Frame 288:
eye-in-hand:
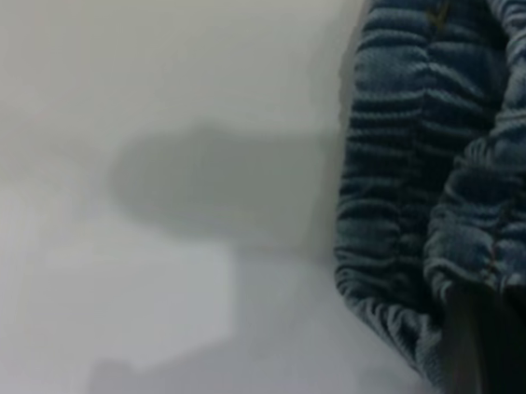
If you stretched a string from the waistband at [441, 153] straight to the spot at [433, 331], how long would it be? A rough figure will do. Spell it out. Five centimetres
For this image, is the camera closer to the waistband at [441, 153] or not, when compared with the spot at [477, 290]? No
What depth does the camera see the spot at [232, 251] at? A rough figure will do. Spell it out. Eighteen centimetres
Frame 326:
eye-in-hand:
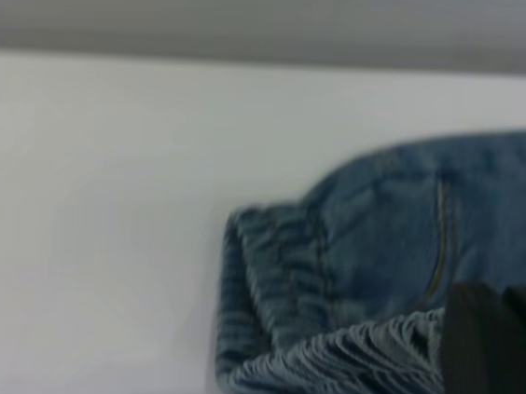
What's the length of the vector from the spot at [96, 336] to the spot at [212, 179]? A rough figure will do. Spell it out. Eleven centimetres
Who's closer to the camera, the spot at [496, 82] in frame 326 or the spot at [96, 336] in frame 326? The spot at [96, 336] in frame 326
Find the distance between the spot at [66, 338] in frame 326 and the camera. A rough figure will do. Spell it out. Thirty-one centimetres
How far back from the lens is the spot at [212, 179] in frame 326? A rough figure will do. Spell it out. Thirty-five centimetres
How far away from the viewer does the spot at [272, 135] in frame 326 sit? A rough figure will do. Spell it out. Thirty-six centimetres
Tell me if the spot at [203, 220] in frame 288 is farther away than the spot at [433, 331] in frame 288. Yes
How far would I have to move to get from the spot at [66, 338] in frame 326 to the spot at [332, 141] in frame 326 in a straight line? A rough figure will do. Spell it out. Nineteen centimetres
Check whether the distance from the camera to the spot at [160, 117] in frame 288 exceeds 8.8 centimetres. Yes
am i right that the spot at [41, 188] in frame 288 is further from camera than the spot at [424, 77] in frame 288 Yes
